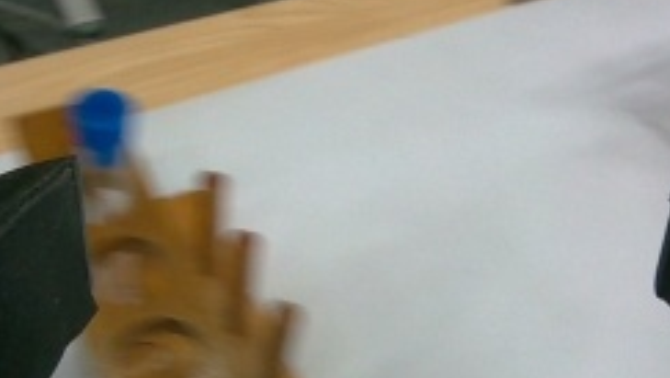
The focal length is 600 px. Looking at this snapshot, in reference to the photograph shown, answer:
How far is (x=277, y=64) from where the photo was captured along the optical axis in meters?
0.405

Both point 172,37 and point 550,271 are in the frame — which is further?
point 172,37

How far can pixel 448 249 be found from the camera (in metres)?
0.300

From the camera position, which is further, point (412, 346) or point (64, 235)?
point (412, 346)

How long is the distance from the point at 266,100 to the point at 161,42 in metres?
0.108

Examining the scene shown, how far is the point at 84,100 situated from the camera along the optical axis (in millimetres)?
162

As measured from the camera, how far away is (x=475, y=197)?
0.324 metres

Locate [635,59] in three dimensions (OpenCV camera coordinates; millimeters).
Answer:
(214, -93, 428)

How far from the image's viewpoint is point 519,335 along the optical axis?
27.5 centimetres

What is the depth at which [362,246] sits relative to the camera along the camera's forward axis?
295 millimetres

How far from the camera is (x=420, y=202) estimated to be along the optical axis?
317 mm

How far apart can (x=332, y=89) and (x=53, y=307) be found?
0.300m

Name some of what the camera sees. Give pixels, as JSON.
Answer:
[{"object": "wooden rack", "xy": [188, 357]}]

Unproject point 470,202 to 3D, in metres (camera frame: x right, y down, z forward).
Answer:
(0.072, 0.007, 0.322)

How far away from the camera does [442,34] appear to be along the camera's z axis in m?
0.418

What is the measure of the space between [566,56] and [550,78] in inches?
1.32

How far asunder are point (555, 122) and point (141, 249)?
0.922 ft

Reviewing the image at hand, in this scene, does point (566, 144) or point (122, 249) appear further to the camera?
point (566, 144)
